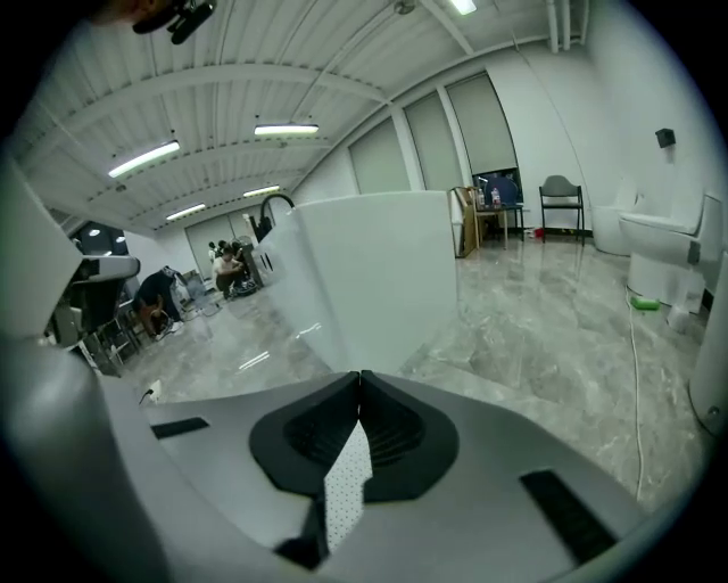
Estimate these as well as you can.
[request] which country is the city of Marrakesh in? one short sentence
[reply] Marrakesh is in Morocco.
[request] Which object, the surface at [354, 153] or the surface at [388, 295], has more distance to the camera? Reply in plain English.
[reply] The surface at [354, 153].
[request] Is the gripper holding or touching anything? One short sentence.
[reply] It seems to have a white strip with small dots between its black jaws.
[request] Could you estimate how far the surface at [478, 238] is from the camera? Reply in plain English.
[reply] Around 65.8 inches.
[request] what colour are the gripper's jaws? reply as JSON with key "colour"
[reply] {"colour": "black"}
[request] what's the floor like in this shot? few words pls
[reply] shiny grey marble-look floor
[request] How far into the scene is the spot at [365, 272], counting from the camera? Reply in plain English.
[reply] Somewhere near 17.0 inches.
